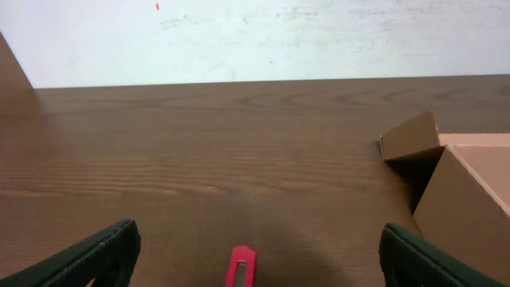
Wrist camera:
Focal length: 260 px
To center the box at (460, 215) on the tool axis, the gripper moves 17 cm right and 8 cm down.
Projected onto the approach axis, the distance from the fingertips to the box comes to 10 cm.
